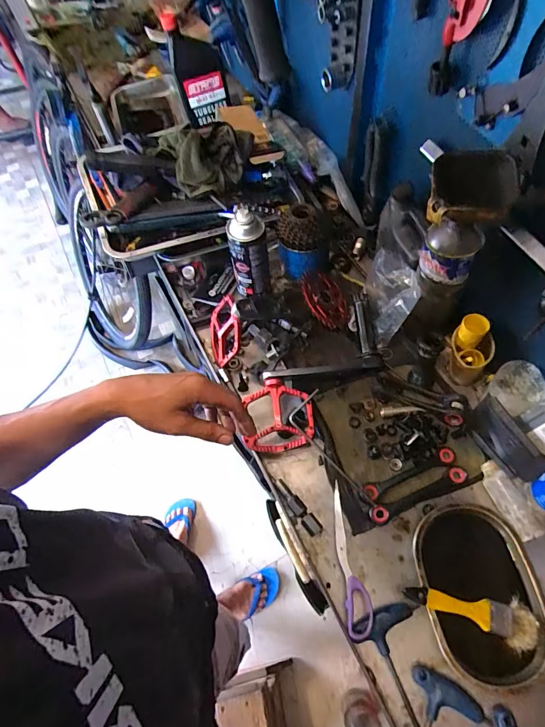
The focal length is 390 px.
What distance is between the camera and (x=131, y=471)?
1.668m

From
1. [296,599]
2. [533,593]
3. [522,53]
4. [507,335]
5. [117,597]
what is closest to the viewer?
[117,597]

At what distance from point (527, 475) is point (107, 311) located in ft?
5.557

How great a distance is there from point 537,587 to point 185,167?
2.823ft

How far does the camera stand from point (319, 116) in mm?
833

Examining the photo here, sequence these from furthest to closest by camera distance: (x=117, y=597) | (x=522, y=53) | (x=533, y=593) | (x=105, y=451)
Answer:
(x=105, y=451)
(x=533, y=593)
(x=522, y=53)
(x=117, y=597)

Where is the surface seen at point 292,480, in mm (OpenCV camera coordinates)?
(34, 181, 591)

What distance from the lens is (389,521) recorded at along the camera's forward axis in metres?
0.554

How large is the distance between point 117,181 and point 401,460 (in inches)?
28.74

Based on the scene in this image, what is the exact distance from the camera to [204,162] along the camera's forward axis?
2.498 ft

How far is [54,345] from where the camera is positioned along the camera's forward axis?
1912 mm

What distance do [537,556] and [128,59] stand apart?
1.567 meters

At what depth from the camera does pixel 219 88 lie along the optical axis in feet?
2.858

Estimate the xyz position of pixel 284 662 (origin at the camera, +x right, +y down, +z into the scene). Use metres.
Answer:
(0.039, 0.911, 1.140)

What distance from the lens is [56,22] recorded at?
1362 millimetres

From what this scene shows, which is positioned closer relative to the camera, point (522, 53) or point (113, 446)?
point (522, 53)

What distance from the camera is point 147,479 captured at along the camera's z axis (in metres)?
1.661

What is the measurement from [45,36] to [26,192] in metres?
1.244

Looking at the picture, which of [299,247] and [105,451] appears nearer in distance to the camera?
[299,247]

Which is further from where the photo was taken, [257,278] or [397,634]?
[257,278]

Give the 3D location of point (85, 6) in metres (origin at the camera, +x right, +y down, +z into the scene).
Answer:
(-0.578, -1.114, 1.347)

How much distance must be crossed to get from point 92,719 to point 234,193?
767 millimetres

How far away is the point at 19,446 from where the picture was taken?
41.9 centimetres
